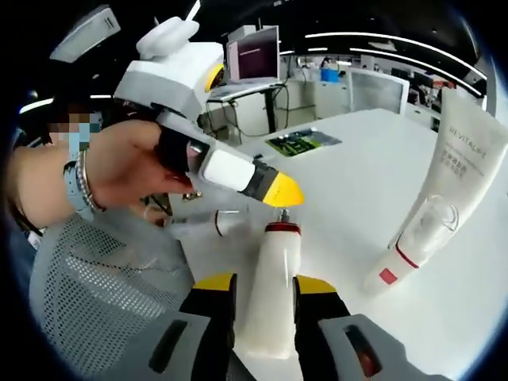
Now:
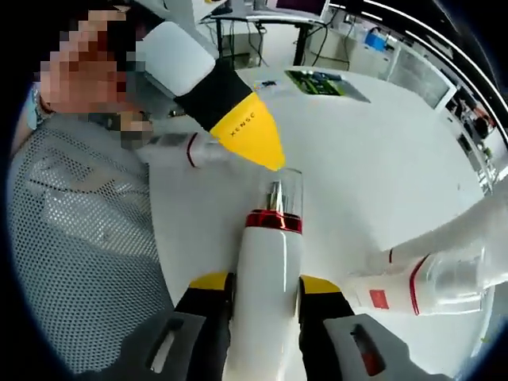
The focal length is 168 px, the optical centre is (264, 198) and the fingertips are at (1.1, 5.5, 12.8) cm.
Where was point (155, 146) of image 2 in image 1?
[185, 224]
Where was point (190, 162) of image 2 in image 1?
[218, 232]
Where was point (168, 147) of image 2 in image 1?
[198, 224]
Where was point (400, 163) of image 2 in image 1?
[380, 179]
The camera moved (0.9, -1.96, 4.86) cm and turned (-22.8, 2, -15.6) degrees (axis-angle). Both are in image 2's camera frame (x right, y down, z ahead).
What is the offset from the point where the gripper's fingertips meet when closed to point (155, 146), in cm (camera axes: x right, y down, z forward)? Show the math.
In image 1: (185, 224)
Lens distortion: too large to triangulate
Estimated depth ≈ 14.0 cm
Right of the camera ≈ -11.3 cm
Down from the camera ≈ -5.4 cm
From the fingertips = (right, down, depth) − fingertips = (-11.3, -5.4, 14.0) − (1.1, 5.5, 12.8) = (-12.4, -10.9, 1.2) cm
Is that point where the fingertips would close? no
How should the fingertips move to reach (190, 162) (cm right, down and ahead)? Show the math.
In image 1: (218, 232)
Lens distortion: too large to triangulate
Estimated depth ≈ 15.0 cm
Right of the camera ≈ -7.2 cm
Down from the camera ≈ -3.6 cm
From the fingertips = (right, down, depth) − fingertips = (-7.2, -3.6, 15.0) − (1.1, 5.5, 12.8) = (-8.3, -9.1, 2.2) cm
Is that point where the fingertips would close? no
